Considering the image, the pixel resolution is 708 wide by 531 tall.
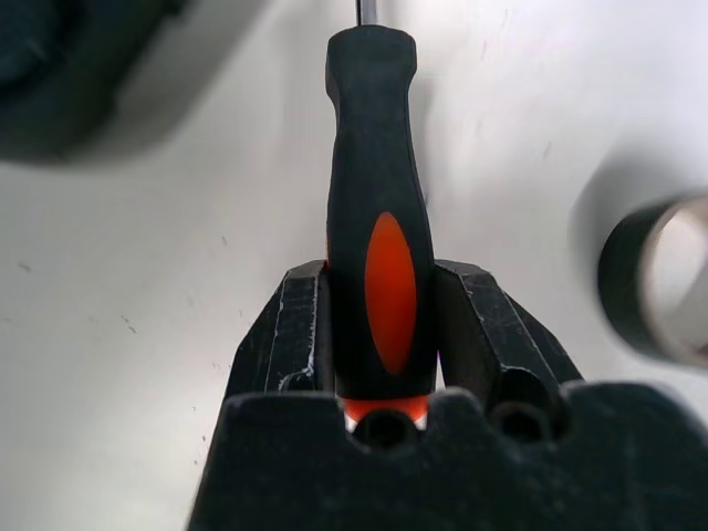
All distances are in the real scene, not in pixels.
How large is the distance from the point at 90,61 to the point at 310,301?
7.3cm

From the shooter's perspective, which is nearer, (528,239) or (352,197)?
(352,197)

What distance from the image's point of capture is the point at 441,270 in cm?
9.7

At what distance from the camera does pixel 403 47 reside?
10.6cm

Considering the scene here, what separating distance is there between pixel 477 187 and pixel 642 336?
0.204 ft

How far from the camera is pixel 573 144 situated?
0.126 meters

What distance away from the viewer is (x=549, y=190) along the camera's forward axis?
0.123 meters

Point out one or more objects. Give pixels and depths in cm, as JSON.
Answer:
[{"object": "tape roll", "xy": [664, 278], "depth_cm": 12.3}, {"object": "screwdriver", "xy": [373, 211], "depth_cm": 9.7}]

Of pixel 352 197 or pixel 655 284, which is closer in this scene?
pixel 352 197

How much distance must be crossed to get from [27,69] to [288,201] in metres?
0.059

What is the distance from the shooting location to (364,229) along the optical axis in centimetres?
9.6

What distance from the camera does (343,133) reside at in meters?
0.103

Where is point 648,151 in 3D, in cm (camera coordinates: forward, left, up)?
(12.8, -8.8, 3.3)

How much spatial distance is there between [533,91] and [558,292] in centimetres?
5.8

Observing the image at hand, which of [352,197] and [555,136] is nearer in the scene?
[352,197]

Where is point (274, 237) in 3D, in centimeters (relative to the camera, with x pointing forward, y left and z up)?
(10.4, 1.8, 0.6)

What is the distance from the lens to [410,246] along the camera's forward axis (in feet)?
0.312

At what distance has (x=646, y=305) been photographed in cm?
11.6
